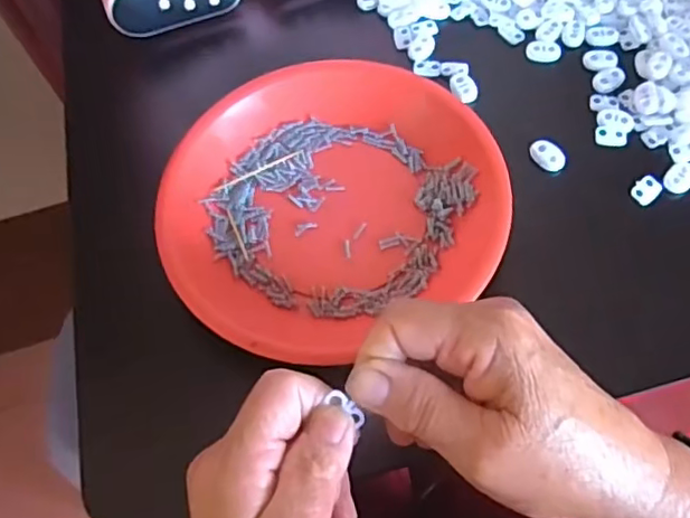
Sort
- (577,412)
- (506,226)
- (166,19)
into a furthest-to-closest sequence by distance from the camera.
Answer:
(166,19) → (506,226) → (577,412)

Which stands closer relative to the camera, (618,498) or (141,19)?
(618,498)

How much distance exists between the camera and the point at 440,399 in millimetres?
246

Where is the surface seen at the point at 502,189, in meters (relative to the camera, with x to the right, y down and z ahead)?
(0.090, -0.039, 0.362)

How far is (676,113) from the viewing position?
0.39m

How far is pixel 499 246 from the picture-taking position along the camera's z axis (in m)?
0.35

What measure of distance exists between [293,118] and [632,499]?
0.949ft

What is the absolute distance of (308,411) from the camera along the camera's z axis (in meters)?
0.26

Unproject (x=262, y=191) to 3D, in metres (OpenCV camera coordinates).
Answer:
(-0.050, -0.041, 0.399)

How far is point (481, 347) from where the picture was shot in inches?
9.48

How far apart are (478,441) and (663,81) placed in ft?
0.98

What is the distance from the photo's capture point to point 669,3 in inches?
16.98

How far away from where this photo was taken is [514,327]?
24.5 centimetres

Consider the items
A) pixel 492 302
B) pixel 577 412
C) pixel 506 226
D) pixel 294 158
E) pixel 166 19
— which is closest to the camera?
pixel 577 412

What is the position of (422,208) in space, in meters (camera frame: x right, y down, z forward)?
(0.047, -0.030, 0.385)

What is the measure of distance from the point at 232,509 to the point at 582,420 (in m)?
0.13

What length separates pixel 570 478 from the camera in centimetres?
23.3

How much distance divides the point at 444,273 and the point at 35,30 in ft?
1.57

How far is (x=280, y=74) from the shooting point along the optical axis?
1.359ft

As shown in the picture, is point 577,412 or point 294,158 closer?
point 577,412

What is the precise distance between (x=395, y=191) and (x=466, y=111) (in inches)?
2.56

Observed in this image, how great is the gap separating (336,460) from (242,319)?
124 millimetres

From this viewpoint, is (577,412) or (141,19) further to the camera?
(141,19)
